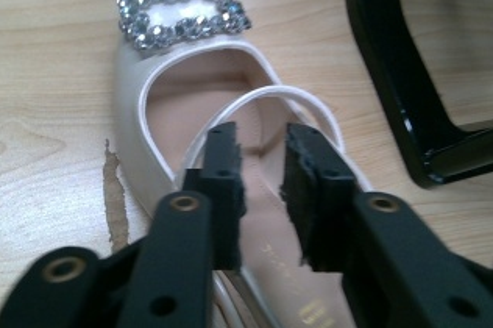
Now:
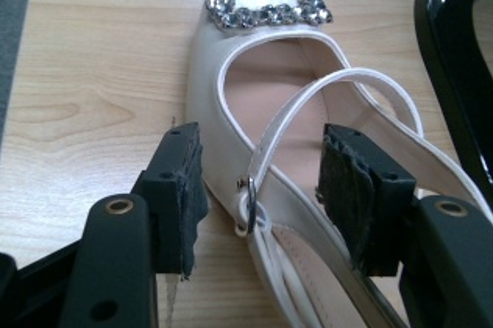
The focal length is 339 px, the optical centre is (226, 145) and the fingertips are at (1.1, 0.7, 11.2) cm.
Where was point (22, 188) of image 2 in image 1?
out of view
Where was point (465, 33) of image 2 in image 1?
[392, 9]
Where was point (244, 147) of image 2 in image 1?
[162, 173]
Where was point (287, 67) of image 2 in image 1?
[217, 73]
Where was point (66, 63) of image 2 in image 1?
out of view
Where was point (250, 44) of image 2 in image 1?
[168, 64]
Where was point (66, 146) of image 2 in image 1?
out of view
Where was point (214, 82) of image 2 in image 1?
[135, 107]
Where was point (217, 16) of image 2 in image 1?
[132, 36]
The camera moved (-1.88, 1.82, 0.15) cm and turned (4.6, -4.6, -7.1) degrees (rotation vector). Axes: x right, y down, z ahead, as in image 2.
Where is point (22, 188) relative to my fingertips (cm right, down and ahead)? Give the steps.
Same point in image 1: out of view, so can't triangulate
Estimated depth ≈ 13.9 cm
Right of the camera = (x - centre x) × depth / focal length = (22 - 226) × 13.9 / 339 = -8.4 cm
Down from the camera = (y - centre y) × depth / focal length = (188 - 145) × 13.9 / 339 = 1.8 cm
From the fingertips = (right, down, depth) - fingertips = (-8.4, 1.8, 13.9) - (1.1, 0.7, 11.2) = (-9.5, 1.1, 2.7) cm
Would the fingertips close on that exact spot? no
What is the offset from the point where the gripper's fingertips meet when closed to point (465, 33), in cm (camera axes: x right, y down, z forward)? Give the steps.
Same point in image 1: (392, 9)
Lens distortion: small
Without the rotation = (392, 9) rotated by (-4.6, 4.6, 7.1) degrees = (437, 58)
Shift in x = 437 - 465 = -28 px
Pixels from centre = 437 - 226 = 211 px
Depth = (focal length × move right - pixels from centre × move ahead) / shift = (339 × (-1.88) - 211 × 0.15) / (-28) = (-637.32 - 31.65) / (-28) = -668.97 / (-28) = 23.9 cm
Right of the camera ≈ 17.1 cm
Down from the camera ≈ -8.0 cm
From the fingertips = (right, down, depth) - fingertips = (17.1, -8.0, 23.9) - (1.1, 0.7, 11.2) = (16.0, -8.7, 12.7) cm
Would the fingertips close on that exact spot? no
